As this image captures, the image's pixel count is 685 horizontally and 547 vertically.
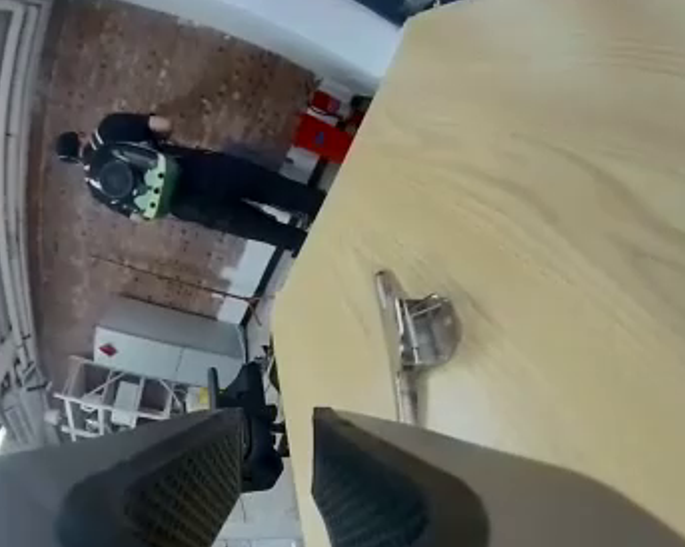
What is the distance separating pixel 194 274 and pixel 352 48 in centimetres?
255.0

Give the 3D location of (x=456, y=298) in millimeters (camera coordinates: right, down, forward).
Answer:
(96, 21, 254)

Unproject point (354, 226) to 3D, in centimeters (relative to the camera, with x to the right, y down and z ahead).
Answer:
(1.8, -6.6, 42.9)

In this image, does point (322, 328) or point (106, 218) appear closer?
point (322, 328)

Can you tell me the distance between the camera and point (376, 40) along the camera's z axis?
1.218 meters

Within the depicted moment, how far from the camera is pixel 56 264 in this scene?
7.578ft

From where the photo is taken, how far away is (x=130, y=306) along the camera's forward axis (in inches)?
106.39

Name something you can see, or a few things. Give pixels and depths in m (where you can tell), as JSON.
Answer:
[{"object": "light wooden table", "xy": [636, 186]}, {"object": "brass-coloured metal clip", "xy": [414, 332], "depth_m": 0.257}]

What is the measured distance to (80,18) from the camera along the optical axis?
4.341 ft

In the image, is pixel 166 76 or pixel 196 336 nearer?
pixel 166 76

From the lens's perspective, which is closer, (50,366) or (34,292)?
(34,292)

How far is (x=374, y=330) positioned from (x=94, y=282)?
3.475 meters

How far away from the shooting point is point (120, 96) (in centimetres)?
179.1

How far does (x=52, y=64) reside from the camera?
141.2 centimetres

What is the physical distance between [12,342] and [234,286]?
125.98 inches

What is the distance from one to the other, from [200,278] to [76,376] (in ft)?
7.632

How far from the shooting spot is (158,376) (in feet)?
9.046

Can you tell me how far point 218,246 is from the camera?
280.0 centimetres
